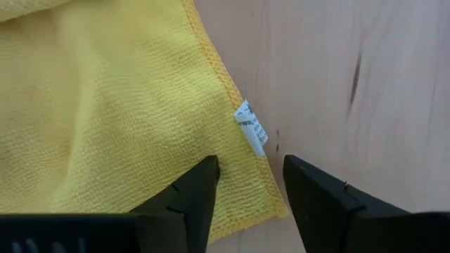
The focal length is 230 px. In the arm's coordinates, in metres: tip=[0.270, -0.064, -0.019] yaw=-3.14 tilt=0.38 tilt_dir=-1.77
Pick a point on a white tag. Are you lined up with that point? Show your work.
White tag: at (251, 129)
Going straight down, the gripper lands at: (247, 168)
Gap right in the image ≈ 0.000 m
Gap up in the image ≈ 0.019 m
Image right, in the arm's axes = (cos(yaw), sin(yaw)) = (cos(-3.14), sin(-3.14)) = (-1.000, -0.002)
Image up, in the arm's axes = (-sin(yaw), cos(yaw)) = (0.002, -1.000)
Move = gap right · image right + gap up · image up = 0.000 · (-1.000, -0.002) + 0.019 · (0.002, -1.000) = (0.000, -0.019) m
Target = tip + move = (0.270, -0.064) + (0.000, -0.019) = (0.270, -0.083) m
Distance to move = √(0.000² + (-0.019)²) = 0.019 m
Lined up (within 0.02 m)? 0.019 < 0.02, so yes
